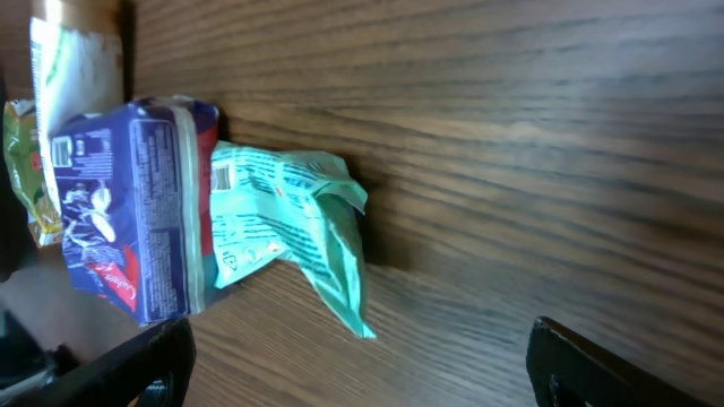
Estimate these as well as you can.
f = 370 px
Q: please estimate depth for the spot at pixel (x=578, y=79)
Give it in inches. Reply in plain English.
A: The distance from the camera to the spot at pixel (x=578, y=79) is 4.6 inches.
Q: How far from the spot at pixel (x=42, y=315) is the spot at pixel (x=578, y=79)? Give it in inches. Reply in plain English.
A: The segment joining the spot at pixel (x=578, y=79) and the spot at pixel (x=42, y=315) has a length of 29.9 inches.
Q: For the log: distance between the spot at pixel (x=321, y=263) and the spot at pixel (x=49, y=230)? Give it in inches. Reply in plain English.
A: distance from the spot at pixel (x=321, y=263) to the spot at pixel (x=49, y=230) is roughly 12.6 inches
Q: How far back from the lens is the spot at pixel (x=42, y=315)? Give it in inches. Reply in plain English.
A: The camera sees the spot at pixel (x=42, y=315) at a depth of 22.5 inches.
